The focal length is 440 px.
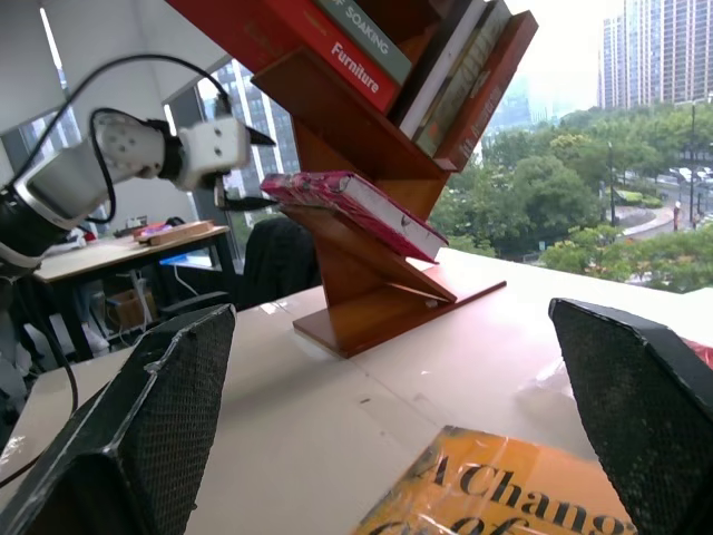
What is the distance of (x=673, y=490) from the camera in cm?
6.3

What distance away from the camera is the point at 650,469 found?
0.221 feet

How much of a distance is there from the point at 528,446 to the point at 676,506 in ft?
0.803

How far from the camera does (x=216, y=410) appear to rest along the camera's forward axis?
0.087 metres

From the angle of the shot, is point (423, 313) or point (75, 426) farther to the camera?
point (423, 313)

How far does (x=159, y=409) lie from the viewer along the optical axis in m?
0.066

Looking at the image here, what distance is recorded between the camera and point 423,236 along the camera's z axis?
18.89 inches

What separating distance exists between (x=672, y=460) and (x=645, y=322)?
23 mm

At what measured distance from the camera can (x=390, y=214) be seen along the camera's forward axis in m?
0.450

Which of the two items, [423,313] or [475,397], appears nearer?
[475,397]

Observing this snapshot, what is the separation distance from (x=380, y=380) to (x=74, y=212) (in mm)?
342

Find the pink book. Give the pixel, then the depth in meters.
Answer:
(353, 210), 0.457 meters

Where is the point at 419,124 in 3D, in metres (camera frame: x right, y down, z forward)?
(0.082, -0.174, 0.526)

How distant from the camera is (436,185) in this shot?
1.857ft

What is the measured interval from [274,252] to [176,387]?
964 millimetres

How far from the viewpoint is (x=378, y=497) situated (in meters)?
0.306

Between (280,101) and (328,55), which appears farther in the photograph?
(280,101)

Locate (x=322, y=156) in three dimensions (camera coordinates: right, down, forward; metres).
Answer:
(-0.042, -0.163, 0.638)
